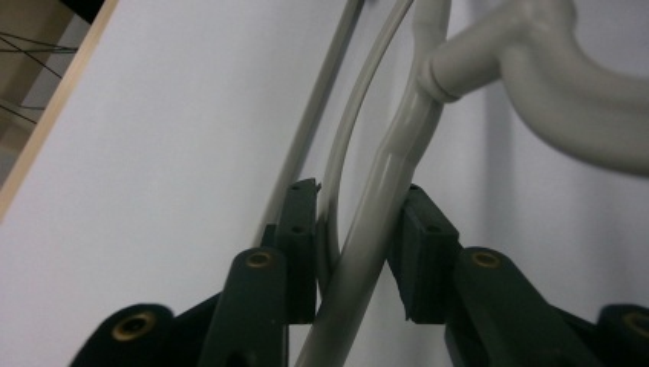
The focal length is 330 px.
slim straight rod pixel: (311,113)
thick tubular hook position in the image: (550,84)
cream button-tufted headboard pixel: Not visible.
